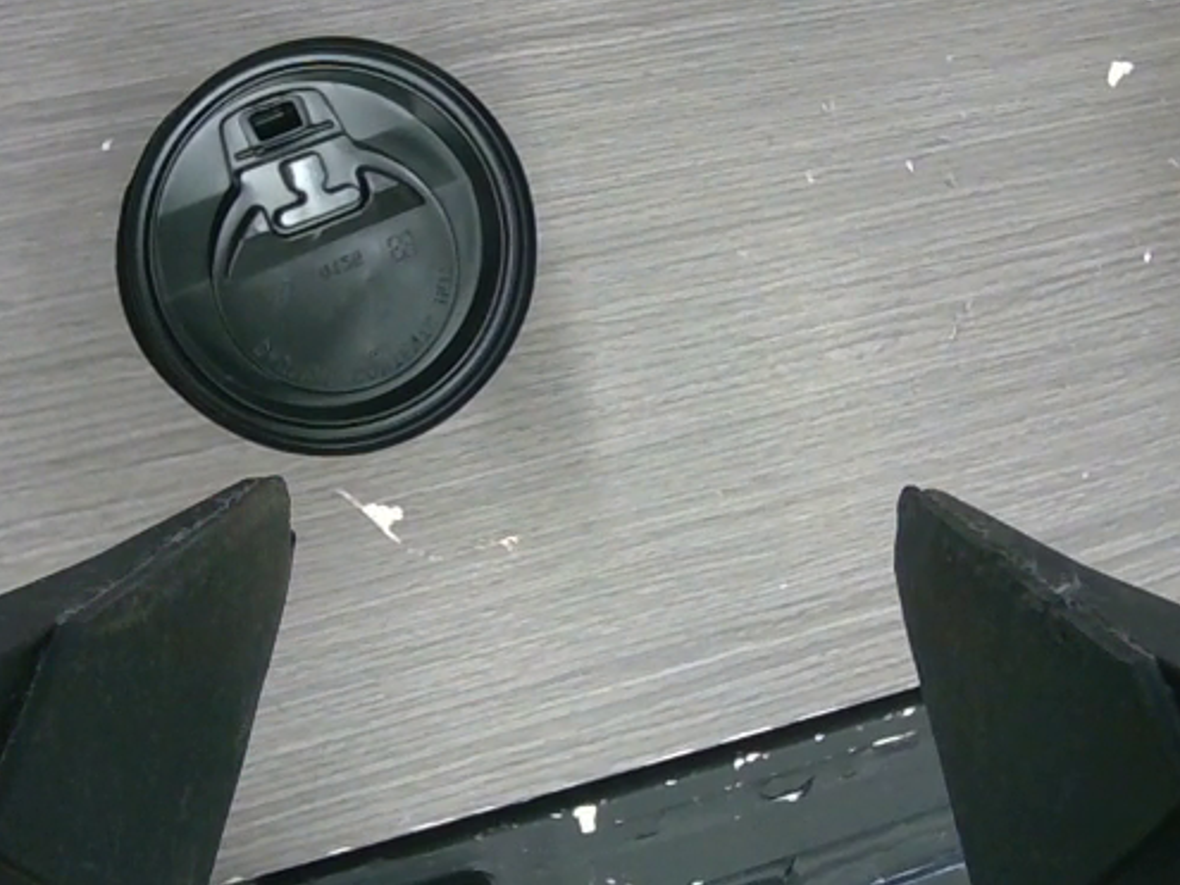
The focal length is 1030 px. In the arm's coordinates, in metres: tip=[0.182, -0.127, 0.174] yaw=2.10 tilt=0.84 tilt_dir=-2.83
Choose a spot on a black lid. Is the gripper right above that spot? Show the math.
Black lid: at (323, 234)
Going straight down, the gripper lands at: (469, 416)
Error right in the image ~ -0.039 m
Error up in the image ~ 0.047 m
Image right, in the arm's axes = (cos(yaw), sin(yaw)) = (cos(2.10), sin(2.10)) = (-0.505, 0.863)
Image up, in the arm's axes = (-sin(yaw), cos(yaw)) = (-0.863, -0.505)
Move = error right * image right + error up * image up = -0.039 * (-0.505, 0.863) + 0.047 * (-0.863, -0.505) = (-0.021, -0.057) m
Goal = tip + move = (0.182, -0.127) + (-0.021, -0.057) = (0.161, -0.184) m
Distance to move = sqrt((-0.021)**2 + (-0.057)**2) = 0.061 m
Lined up (within 0.02 m)? 0.061 >= 0.02, so no
